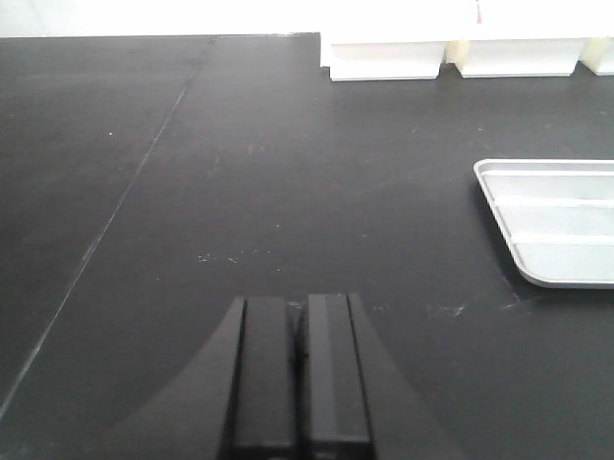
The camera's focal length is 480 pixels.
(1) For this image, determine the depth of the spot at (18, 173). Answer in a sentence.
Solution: Its depth is about 41.9 cm.
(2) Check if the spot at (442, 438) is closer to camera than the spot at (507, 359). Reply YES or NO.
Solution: YES
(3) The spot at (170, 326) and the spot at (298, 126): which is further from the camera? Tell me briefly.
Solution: the spot at (298, 126)
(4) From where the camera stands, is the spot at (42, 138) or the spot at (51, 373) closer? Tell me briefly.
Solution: the spot at (51, 373)
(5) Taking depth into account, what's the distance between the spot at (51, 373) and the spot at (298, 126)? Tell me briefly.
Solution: Somewhere around 31.8 cm.
